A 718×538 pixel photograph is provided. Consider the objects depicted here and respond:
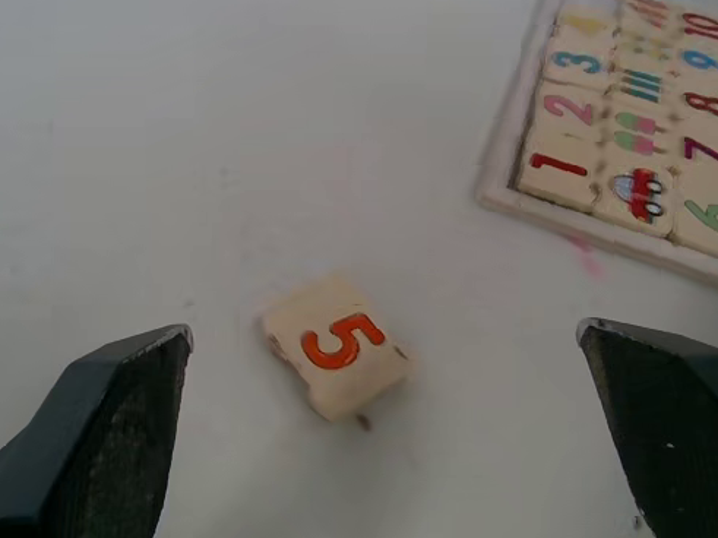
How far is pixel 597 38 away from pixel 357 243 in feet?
0.585

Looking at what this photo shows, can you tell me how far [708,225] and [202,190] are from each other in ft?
0.562

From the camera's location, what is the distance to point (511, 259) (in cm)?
18.4

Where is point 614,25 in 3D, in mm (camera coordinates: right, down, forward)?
(125, -119, 286)

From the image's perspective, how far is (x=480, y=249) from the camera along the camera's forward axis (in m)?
0.185

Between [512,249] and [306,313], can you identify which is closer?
[306,313]

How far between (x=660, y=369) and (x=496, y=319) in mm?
88

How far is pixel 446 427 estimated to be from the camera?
14.5 cm

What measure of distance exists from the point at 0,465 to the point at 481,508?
0.106 m

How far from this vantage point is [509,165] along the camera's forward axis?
0.688ft

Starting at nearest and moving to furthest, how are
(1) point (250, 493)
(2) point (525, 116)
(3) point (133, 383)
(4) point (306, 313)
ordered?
(3) point (133, 383) → (1) point (250, 493) → (4) point (306, 313) → (2) point (525, 116)

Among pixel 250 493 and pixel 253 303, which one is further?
pixel 253 303

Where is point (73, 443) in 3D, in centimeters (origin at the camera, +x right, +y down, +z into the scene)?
(-3.1, 1.9, 6.0)

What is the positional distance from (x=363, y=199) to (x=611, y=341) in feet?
0.366

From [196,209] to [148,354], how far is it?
0.103 meters

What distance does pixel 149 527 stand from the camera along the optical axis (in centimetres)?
7.8

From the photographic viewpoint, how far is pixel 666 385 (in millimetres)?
79

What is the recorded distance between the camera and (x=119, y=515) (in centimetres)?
6.8

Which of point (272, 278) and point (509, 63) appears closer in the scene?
point (272, 278)

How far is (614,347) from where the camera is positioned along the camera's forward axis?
9.2cm

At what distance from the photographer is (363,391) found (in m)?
0.143

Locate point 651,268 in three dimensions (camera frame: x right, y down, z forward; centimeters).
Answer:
(9.5, 0.0, 19.0)

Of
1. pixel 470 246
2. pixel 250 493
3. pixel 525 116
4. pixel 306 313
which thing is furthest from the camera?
pixel 525 116
